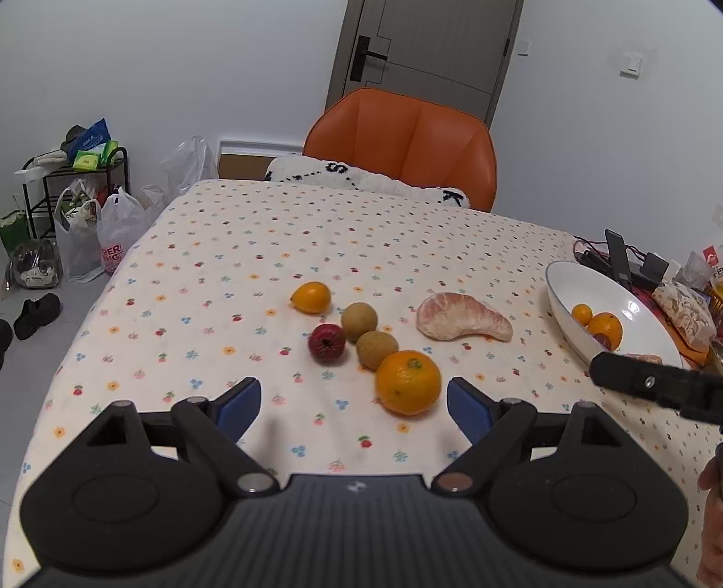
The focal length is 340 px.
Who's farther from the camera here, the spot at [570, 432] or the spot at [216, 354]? The spot at [216, 354], I'd say.
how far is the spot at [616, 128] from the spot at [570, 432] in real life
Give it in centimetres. I get 131.7 centimeters.
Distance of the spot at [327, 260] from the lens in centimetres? Maybe 32.0 centimeters.
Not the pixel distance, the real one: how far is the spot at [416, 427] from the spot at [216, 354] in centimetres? 13.2 centimeters or so.
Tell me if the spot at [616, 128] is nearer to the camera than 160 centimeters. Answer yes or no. yes
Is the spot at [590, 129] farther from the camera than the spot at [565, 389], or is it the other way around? The spot at [590, 129] is the more distant one.
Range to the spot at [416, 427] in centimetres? About 18.9 centimeters from the camera.
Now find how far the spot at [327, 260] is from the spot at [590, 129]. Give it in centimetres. Roughly 127.4 centimeters in a straight line.
